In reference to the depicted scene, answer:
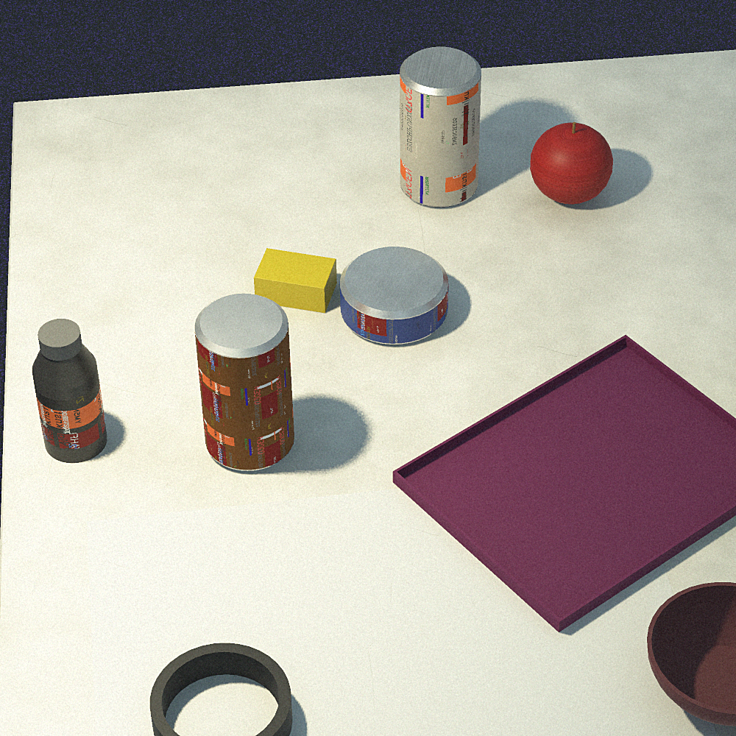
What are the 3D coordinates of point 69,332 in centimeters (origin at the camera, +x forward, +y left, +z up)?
(146.0, 21.1, 2.5)

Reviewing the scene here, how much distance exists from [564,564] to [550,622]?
5.4 cm

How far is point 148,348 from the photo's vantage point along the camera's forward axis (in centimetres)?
160.7

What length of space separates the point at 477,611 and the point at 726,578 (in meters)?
0.176

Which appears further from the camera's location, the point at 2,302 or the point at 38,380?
the point at 2,302

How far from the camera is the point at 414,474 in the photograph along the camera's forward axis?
1.501m

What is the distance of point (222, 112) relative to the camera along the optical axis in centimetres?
182.8

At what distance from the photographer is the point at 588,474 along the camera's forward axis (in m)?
1.499

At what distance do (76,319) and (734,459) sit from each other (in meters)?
0.525

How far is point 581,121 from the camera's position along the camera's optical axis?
1.812 metres

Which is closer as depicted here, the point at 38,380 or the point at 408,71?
the point at 38,380

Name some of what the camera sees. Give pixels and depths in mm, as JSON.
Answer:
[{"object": "bottle", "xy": [68, 394], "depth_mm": 1470}, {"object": "can", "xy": [439, 126], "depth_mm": 1664}]

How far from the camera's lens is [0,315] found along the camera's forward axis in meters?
3.007

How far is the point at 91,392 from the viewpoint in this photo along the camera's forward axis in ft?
4.863

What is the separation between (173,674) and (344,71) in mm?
2203

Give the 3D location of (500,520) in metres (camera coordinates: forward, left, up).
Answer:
(1.467, -0.094, -0.109)

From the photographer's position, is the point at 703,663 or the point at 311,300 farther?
the point at 311,300

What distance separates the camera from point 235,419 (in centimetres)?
146.8
